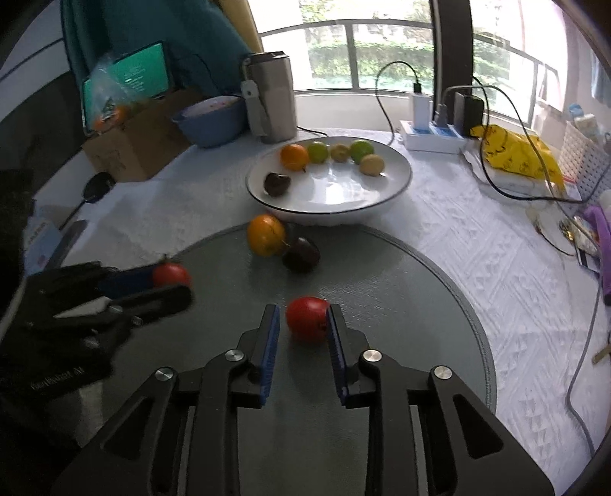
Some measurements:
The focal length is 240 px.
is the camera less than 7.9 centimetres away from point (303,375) No
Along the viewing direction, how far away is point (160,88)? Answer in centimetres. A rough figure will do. 36 centimetres
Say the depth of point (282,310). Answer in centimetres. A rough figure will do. 16 centimetres
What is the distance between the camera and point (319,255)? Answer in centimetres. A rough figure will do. 19 centimetres
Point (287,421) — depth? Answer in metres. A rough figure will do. 0.11 metres
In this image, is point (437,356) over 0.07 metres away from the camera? Yes
